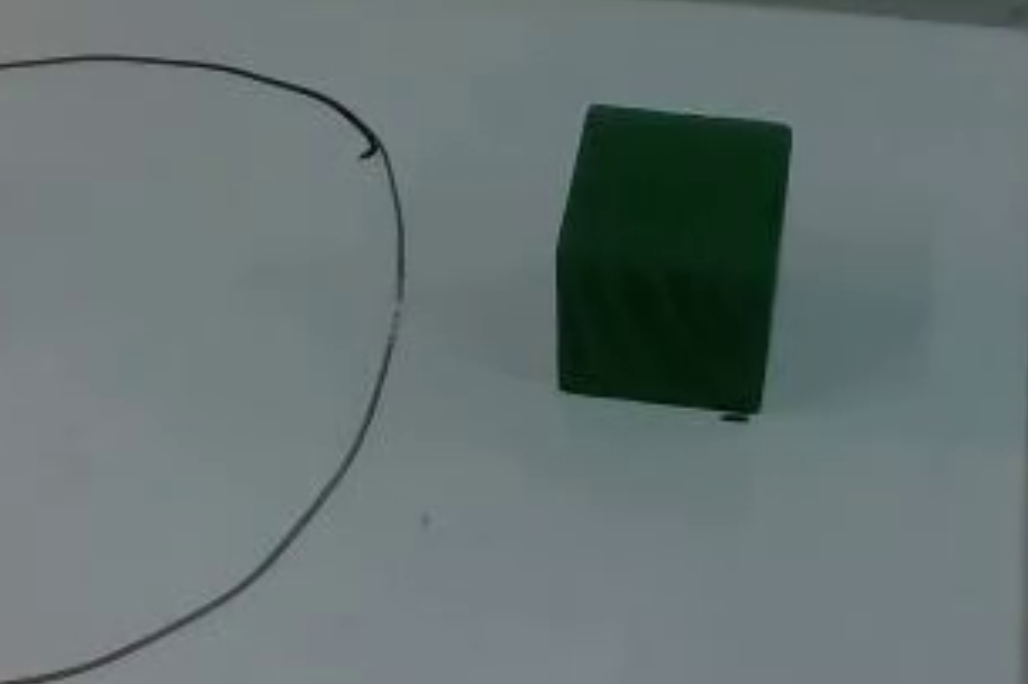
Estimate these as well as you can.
Ignore everything else; how wide is the green cube?
Answer: 4.9 centimeters.
In this picture, how far from the camera is the green cube?
Answer: 45.1 centimeters.
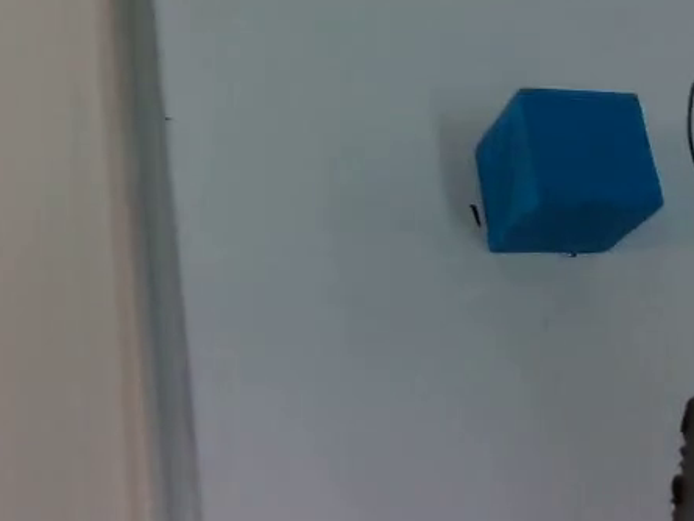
Ignore everything else; how wide is the blue cube?
Answer: 7.2 centimeters.
In this picture, how far from the camera is the blue cube?
Answer: 34.9 centimeters.
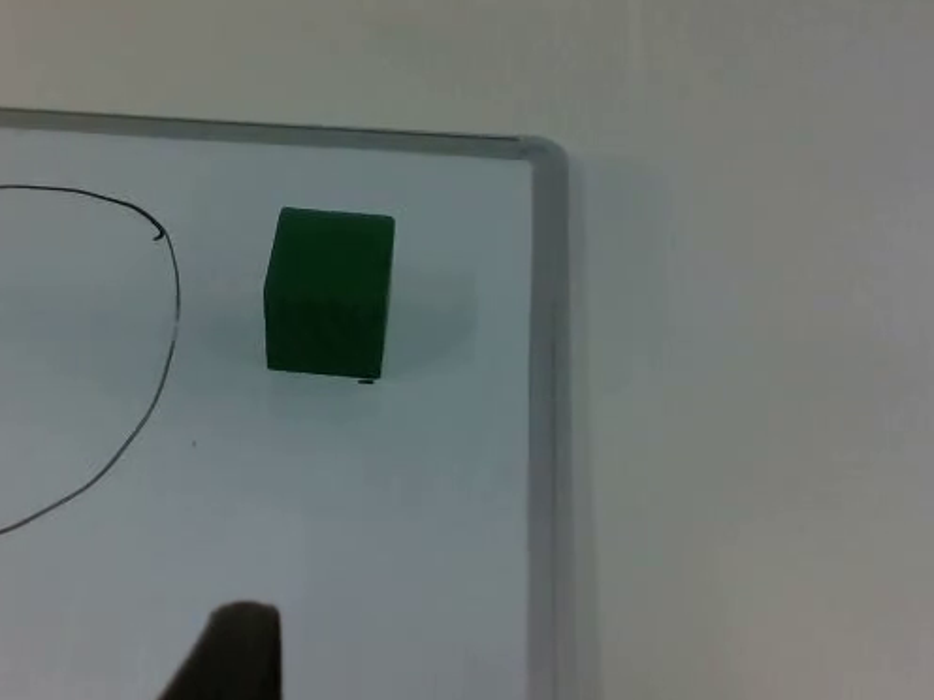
In this picture, how far from the camera is the green cube?
Answer: 44.9 centimeters.
